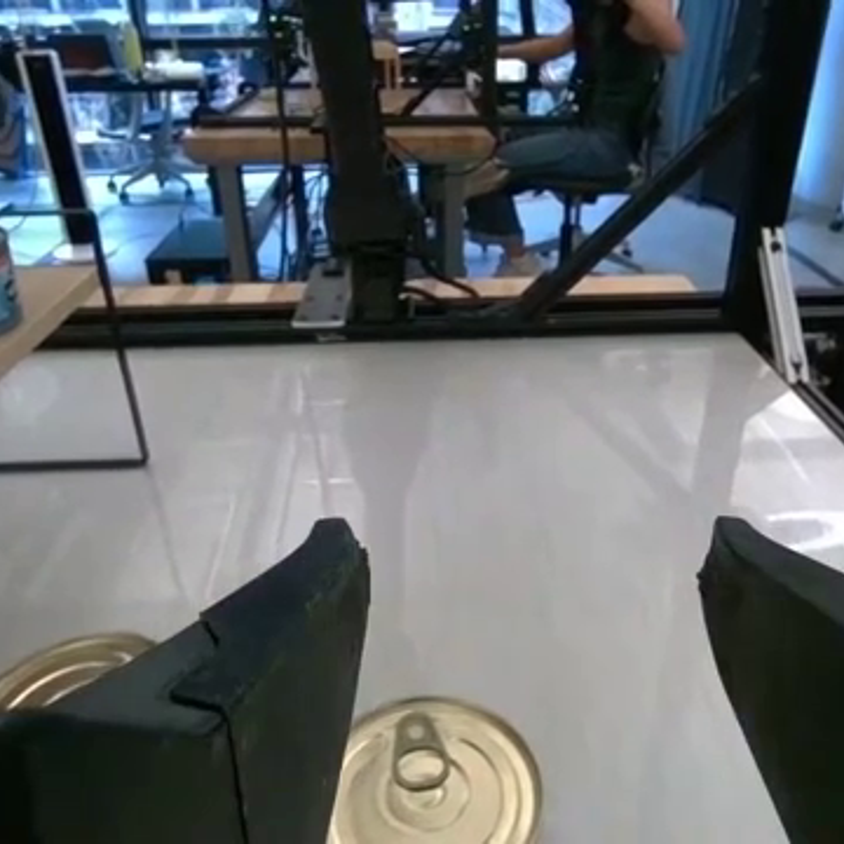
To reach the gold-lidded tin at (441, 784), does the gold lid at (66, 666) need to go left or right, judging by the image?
right
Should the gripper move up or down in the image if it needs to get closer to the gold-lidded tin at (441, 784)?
down
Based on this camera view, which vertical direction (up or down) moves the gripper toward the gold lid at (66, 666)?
down
